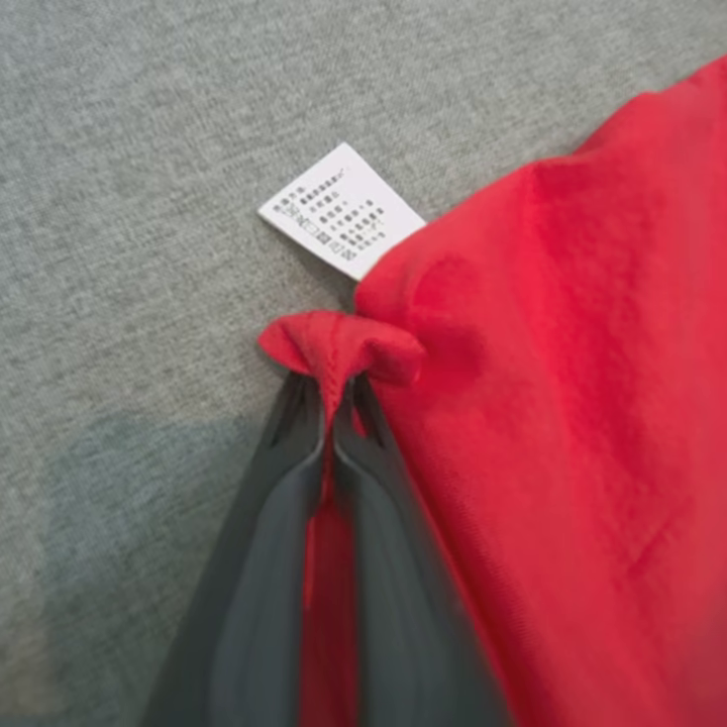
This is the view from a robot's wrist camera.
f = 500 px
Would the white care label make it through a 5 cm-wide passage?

yes

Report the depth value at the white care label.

around 10.3 cm

